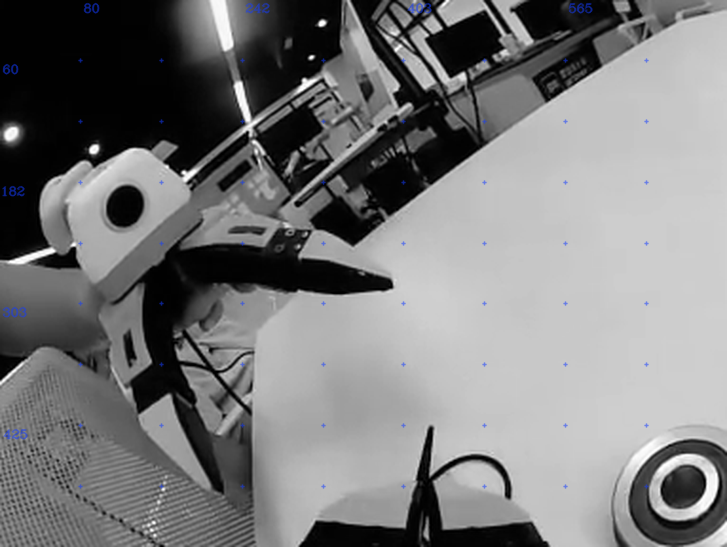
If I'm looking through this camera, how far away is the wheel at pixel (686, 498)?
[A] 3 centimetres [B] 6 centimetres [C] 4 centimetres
B
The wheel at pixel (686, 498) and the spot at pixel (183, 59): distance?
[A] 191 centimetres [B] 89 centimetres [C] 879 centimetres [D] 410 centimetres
D
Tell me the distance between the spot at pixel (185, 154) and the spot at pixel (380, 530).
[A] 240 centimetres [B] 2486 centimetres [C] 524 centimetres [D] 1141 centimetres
C
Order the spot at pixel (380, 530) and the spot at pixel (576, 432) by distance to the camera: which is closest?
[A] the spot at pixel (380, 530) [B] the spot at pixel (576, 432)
A
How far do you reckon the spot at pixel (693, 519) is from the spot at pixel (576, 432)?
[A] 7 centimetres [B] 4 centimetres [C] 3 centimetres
A
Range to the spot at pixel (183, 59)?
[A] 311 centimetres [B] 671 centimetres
A
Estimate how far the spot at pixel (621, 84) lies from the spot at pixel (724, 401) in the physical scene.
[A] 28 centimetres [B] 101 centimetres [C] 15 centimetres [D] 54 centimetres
D
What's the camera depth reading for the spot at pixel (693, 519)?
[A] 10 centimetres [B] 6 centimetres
B
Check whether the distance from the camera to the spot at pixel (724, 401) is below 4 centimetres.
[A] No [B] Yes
A
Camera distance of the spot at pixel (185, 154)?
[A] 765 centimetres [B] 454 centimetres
B
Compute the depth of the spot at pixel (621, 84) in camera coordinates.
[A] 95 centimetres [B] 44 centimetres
B
